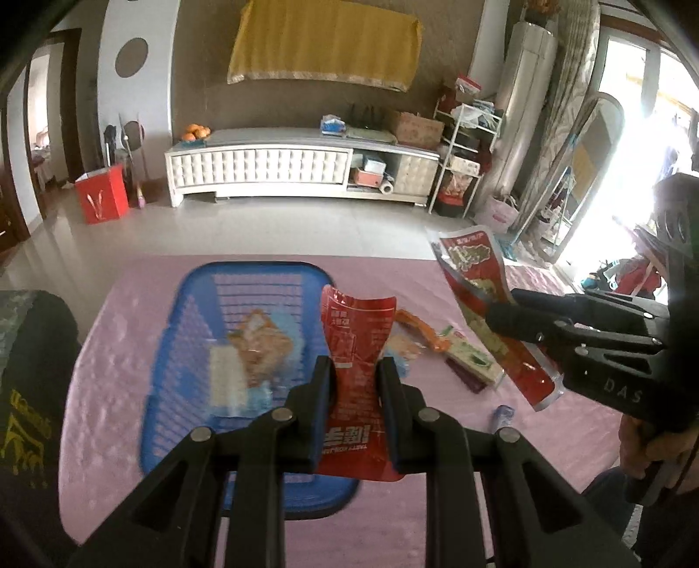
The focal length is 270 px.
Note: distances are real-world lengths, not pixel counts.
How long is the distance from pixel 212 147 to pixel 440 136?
4.619 feet

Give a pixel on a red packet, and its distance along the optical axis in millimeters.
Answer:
(358,345), 112 millimeters

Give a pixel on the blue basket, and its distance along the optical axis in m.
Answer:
[192,297], 0.268 m

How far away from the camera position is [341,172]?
1515 millimetres

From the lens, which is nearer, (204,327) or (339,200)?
(204,327)

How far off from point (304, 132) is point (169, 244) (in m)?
1.029

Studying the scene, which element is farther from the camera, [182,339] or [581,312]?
[182,339]

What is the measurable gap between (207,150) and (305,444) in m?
1.644

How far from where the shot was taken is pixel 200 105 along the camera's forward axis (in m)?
1.242

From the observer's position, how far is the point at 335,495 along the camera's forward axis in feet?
0.488

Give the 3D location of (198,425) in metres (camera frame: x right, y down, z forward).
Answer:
(-0.170, 0.146, 0.232)

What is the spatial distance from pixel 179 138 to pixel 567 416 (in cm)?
233.7

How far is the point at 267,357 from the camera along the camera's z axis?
29.3cm

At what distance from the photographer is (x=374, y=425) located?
0.317 feet

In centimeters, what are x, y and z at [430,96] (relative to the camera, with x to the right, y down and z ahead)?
(54.2, -137.8, 145.9)

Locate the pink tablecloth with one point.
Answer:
[453, 521]

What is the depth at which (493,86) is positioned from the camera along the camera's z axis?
133.5 cm

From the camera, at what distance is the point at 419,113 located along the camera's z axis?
155.2 centimetres

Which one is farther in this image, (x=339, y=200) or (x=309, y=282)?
(x=339, y=200)

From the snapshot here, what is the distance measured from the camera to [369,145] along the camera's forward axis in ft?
4.597
